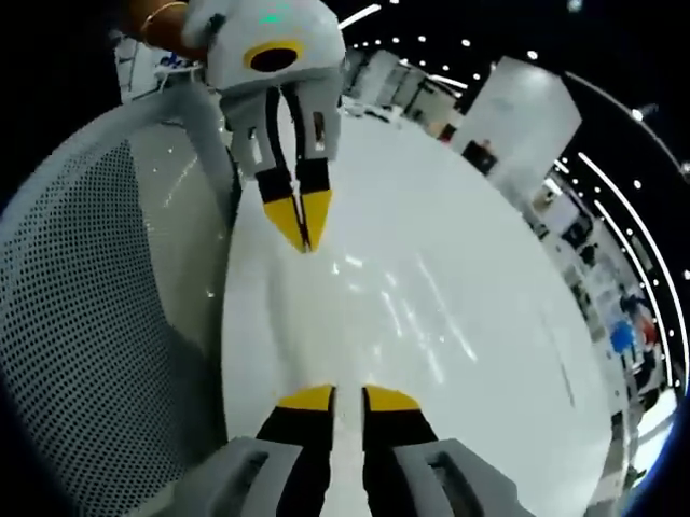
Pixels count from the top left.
[request] Who's closer to the camera, point [461, 275] or point [499, 126]?
[reply] Point [461, 275].
[request] closer one? point [334, 81] / point [485, 145]
[reply] Point [334, 81].
[request] In terms of depth, which comes first from the camera: point [263, 358] or point [236, 237]?
[reply] Point [263, 358].
